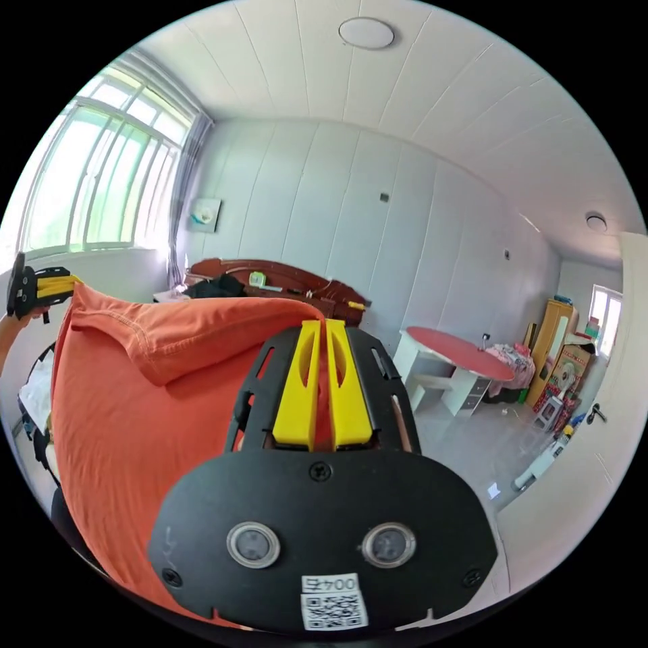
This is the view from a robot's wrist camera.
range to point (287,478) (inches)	1.7
